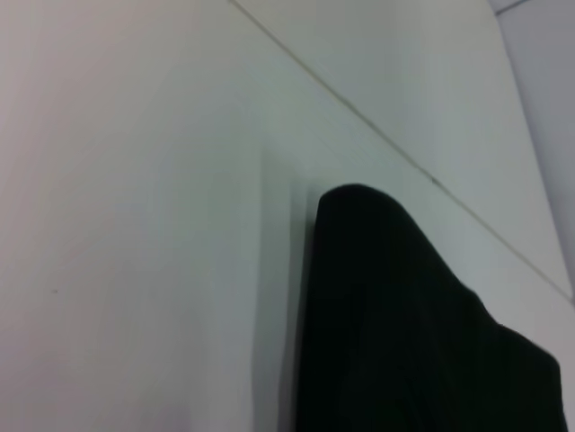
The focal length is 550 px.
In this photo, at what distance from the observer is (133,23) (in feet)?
0.751

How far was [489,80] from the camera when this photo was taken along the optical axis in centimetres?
74.6

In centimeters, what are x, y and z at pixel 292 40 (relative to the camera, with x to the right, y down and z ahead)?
(0.7, -11.0, 33.9)

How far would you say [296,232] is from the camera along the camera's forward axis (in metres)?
0.276

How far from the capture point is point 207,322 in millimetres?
209

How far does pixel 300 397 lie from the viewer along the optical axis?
0.781ft

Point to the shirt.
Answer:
(404, 333)

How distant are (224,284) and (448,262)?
0.255 meters

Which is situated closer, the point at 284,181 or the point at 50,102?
the point at 50,102

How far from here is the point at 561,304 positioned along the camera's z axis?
0.675 metres

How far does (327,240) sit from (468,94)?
439 mm

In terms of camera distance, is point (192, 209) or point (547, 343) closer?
point (192, 209)

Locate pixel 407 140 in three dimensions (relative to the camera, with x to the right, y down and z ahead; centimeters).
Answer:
(10.1, -6.2, 44.1)

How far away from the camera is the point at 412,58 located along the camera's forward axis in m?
0.522

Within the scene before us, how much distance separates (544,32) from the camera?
2.868ft

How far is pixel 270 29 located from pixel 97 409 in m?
0.235

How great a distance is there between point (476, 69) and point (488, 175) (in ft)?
0.605

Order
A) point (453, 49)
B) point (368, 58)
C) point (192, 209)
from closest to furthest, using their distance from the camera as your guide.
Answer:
point (192, 209), point (368, 58), point (453, 49)
